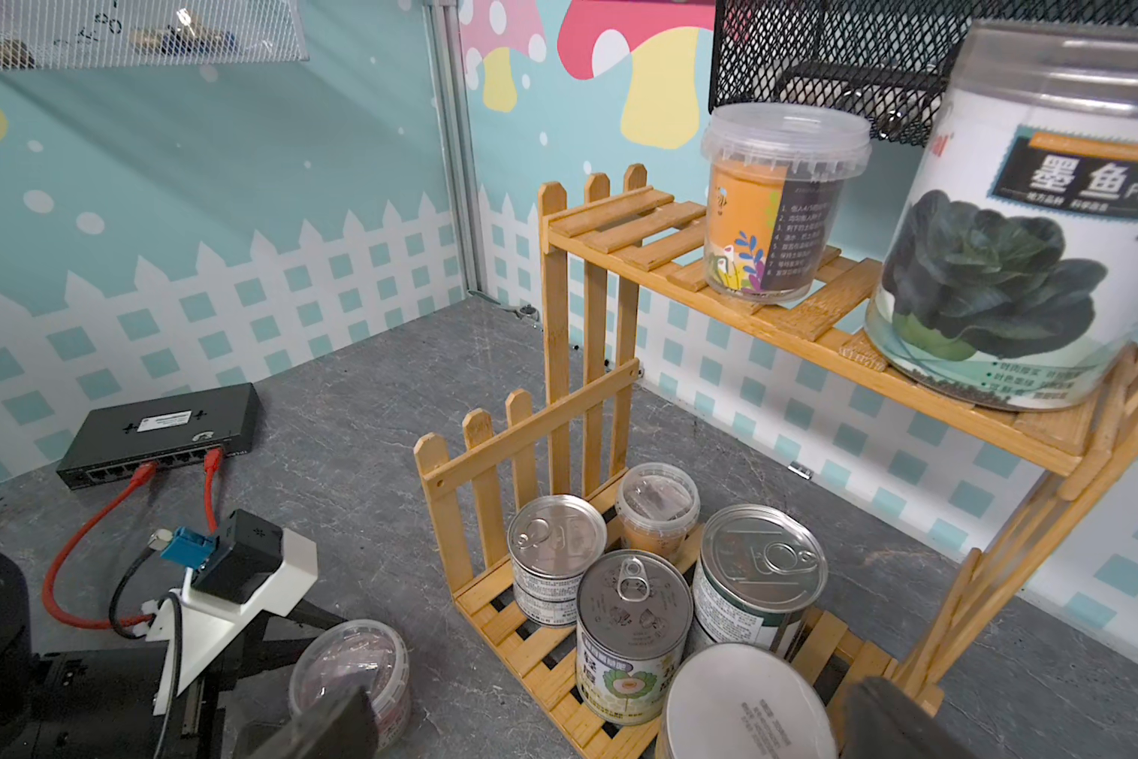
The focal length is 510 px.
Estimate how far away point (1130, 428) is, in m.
0.162
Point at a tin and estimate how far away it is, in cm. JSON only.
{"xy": [635, 599], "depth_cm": 33.0}
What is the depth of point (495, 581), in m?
0.430
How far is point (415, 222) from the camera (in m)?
0.788
